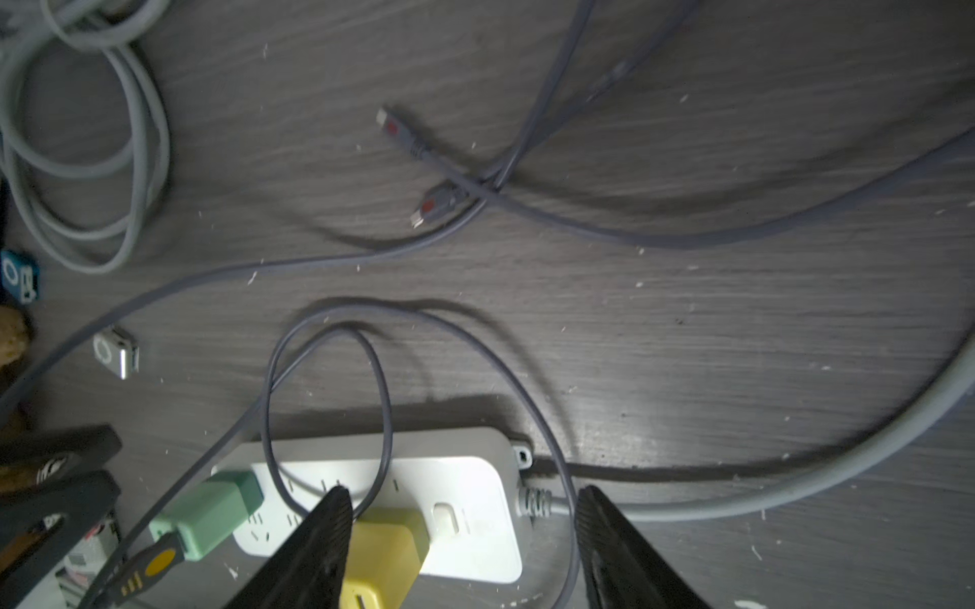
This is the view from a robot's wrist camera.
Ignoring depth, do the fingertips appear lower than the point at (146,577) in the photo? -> No
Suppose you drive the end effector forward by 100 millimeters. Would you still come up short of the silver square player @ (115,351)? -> Yes
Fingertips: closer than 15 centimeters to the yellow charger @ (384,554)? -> Yes
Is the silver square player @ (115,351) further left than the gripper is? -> Yes
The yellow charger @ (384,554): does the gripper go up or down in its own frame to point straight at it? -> Down
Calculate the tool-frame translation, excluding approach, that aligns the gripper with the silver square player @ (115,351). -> Left 300 millimeters, then down 71 millimeters
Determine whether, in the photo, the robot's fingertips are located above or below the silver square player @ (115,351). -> Below
